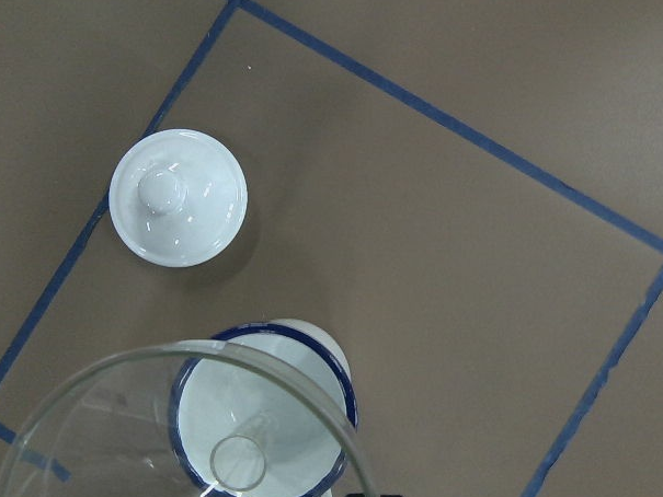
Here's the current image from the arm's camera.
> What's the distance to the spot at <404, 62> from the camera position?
~39.8 cm
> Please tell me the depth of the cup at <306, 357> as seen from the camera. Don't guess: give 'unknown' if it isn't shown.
~29.1 cm
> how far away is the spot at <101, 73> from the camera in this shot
~41.5 cm
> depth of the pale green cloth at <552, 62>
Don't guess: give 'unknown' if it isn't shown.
unknown
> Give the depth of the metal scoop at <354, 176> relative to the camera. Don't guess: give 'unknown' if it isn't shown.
unknown
